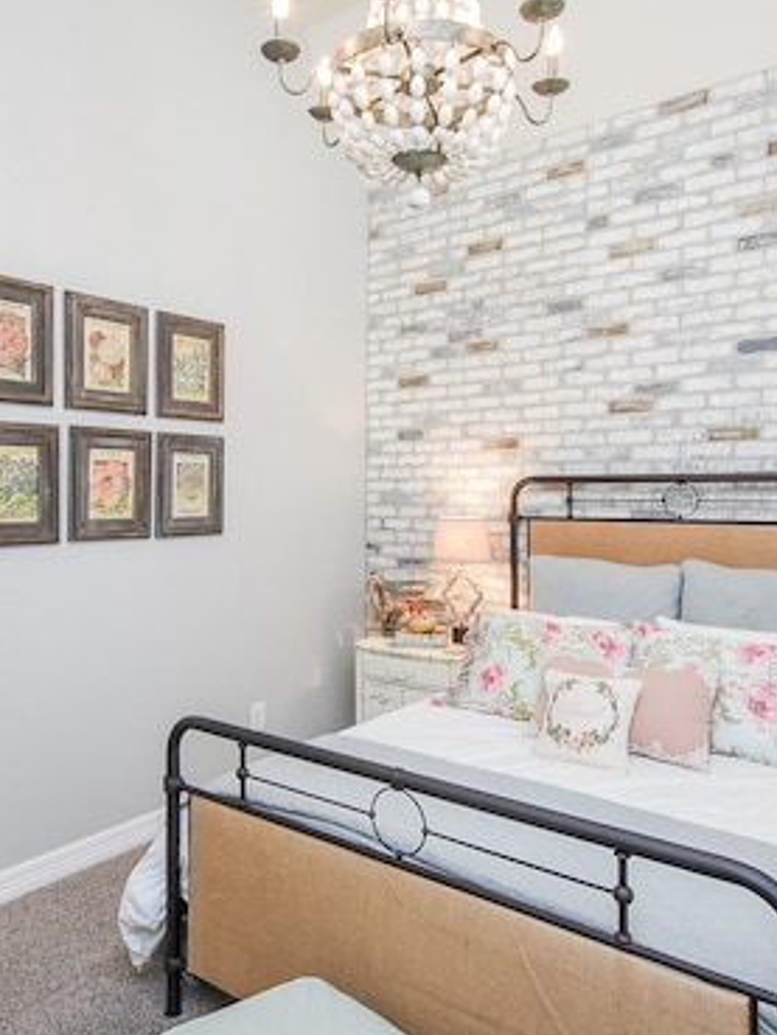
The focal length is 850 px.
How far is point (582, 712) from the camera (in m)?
2.404
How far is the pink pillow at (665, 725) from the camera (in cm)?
240.0
